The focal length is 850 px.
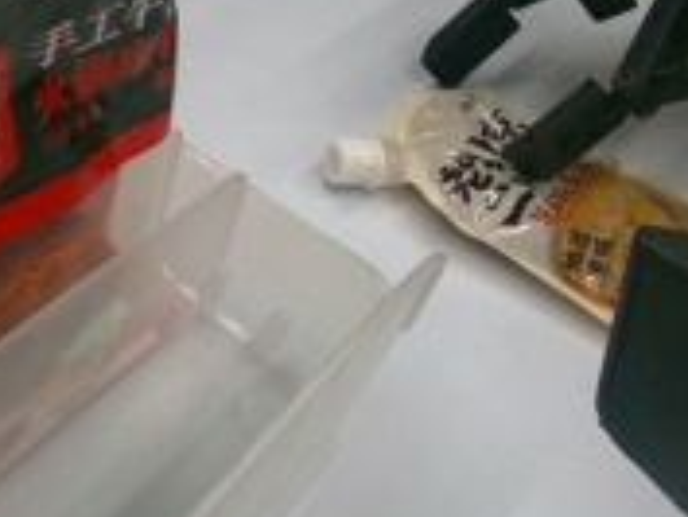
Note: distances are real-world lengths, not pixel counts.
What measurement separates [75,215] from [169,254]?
40mm

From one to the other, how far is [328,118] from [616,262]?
0.12 m

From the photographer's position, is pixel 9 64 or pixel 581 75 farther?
pixel 581 75

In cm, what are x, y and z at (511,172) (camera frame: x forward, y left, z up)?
(33.4, -6.0, 3.2)

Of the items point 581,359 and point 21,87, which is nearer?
point 21,87

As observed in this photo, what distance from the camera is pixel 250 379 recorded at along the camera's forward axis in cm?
26.2

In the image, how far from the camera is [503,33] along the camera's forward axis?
0.39 metres

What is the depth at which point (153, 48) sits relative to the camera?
0.595ft

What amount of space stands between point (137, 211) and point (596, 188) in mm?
189

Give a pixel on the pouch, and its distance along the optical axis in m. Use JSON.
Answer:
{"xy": [542, 211], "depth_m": 0.325}

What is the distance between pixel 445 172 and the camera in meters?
0.33

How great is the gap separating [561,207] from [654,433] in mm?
240

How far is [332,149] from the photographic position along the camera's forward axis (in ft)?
1.06

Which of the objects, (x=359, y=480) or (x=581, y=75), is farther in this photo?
(x=581, y=75)

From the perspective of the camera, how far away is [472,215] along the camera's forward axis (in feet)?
1.05

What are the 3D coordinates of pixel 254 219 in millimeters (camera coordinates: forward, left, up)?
(242, 26, 11)

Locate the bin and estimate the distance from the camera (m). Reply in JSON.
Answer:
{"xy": [192, 464], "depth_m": 0.237}

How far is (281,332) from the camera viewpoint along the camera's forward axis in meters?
0.26

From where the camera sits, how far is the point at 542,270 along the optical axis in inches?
12.37
